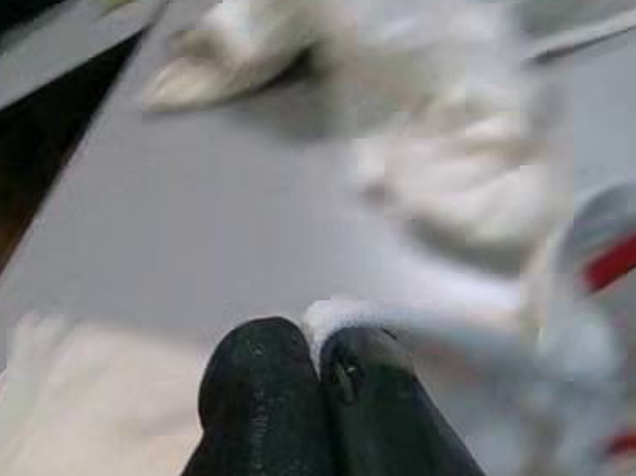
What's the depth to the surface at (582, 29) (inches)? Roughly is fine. Approx. 16in
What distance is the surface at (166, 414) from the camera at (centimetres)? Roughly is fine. Approx. 36cm
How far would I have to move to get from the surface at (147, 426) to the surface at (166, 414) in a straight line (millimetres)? Approx. 13mm
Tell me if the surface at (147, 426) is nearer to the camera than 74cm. Yes
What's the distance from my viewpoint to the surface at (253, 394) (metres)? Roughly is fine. Approx. 0.07m
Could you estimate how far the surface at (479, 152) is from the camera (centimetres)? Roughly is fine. Approx. 36cm
